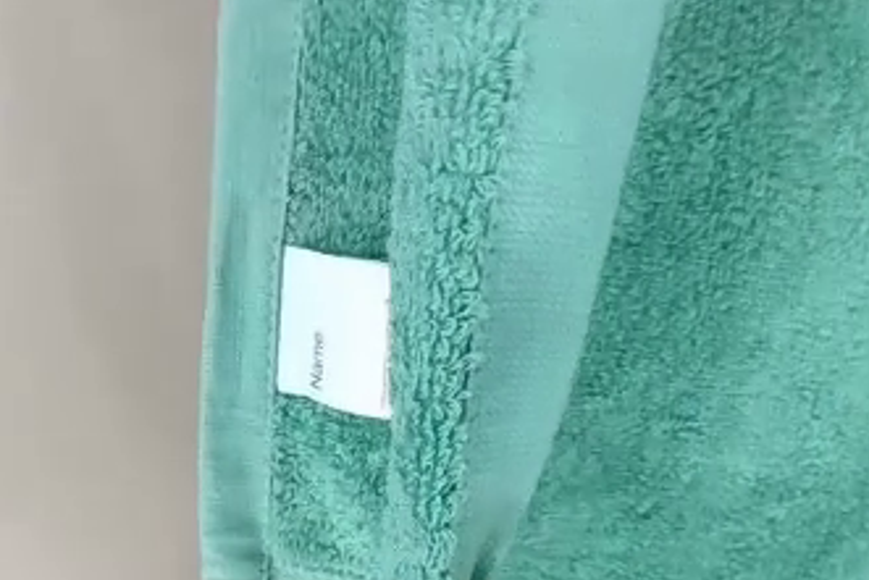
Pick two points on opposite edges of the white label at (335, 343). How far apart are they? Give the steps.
Actual size ~ 3.2 cm
Edges: (332, 408), (339, 259)
Size in pixels = sqrt((339 - 332)**2 + (408 - 259)**2) = 149 px
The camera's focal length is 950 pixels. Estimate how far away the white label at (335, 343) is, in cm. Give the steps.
Distance = focal length * actual size / size in pixels = 950 * 3.2 / 149 = 20.4 cm
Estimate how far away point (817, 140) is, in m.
0.171
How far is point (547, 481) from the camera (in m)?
0.201
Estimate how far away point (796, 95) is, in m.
0.168
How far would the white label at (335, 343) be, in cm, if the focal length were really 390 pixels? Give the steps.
Distance = focal length * actual size / size in pixels = 390 * 3.2 / 149 = 8.4 cm
